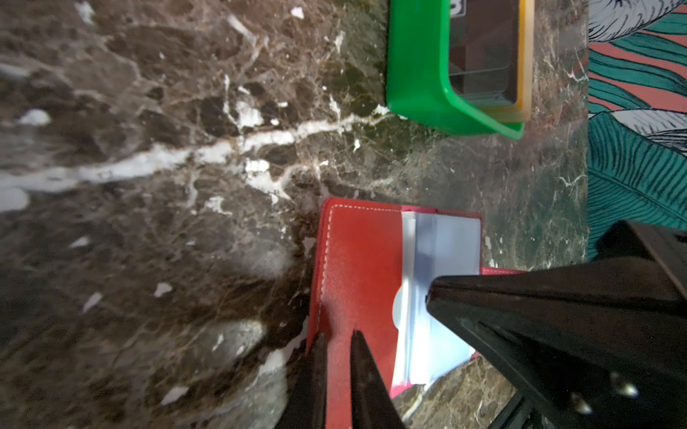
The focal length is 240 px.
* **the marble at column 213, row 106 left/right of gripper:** left
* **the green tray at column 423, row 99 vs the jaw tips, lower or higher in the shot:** higher
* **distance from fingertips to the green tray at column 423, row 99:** 10.9 cm
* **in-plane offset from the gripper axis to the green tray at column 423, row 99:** 4.3 cm right and 7.9 cm up
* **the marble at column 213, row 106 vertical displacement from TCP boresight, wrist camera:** 7.9 cm up
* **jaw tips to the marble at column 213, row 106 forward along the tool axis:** 3.2 cm
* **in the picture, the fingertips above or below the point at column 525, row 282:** below
